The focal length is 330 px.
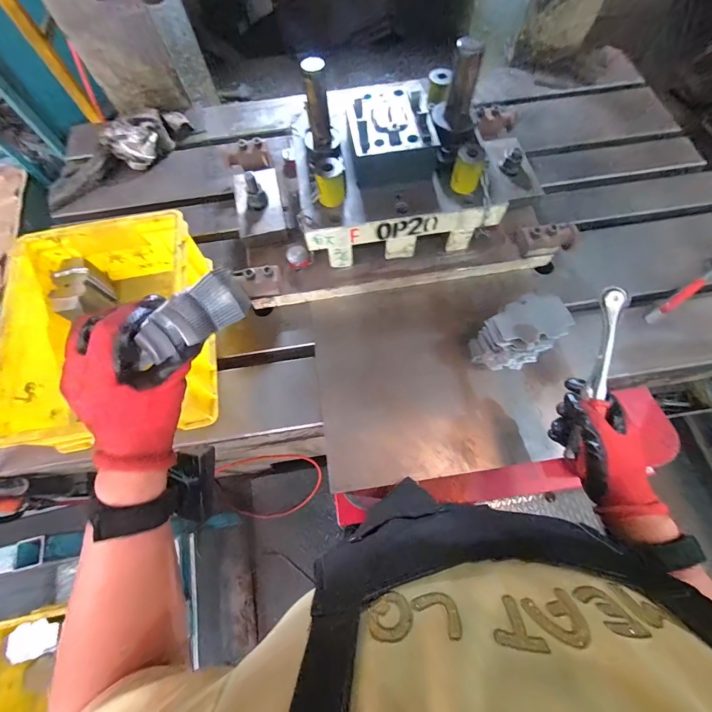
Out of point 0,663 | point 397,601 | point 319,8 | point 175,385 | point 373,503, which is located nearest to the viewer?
point 397,601

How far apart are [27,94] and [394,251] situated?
1570 millimetres

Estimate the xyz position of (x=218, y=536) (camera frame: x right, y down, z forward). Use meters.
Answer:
(-0.562, 0.742, 1.374)

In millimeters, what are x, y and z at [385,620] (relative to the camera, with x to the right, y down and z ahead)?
(19, 164, 207)

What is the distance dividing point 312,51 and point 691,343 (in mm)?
1966

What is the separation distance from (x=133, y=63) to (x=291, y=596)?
169.0cm

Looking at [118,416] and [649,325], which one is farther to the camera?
[649,325]

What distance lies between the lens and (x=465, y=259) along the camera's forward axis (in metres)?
0.636

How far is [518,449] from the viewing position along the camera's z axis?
53.2 cm

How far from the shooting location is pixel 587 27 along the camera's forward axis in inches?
39.43

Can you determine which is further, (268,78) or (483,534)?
(268,78)

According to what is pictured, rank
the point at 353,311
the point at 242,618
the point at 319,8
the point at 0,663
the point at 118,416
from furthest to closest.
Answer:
the point at 319,8
the point at 242,618
the point at 0,663
the point at 353,311
the point at 118,416

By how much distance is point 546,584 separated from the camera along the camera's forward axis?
22.7 centimetres

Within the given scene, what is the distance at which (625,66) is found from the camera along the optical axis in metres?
1.095

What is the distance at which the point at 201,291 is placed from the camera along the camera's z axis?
0.260 m

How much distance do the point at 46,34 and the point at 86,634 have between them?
1.505 meters

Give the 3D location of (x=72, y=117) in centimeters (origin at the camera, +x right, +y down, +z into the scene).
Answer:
(-108.8, -91.8, 128.7)

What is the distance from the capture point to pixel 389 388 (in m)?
0.561

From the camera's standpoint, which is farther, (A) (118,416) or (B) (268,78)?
(B) (268,78)

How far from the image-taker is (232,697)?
0.629 ft

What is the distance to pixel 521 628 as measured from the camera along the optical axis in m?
0.198

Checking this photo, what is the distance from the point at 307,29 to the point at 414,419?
76.66 inches

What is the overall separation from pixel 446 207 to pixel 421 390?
30.0 cm
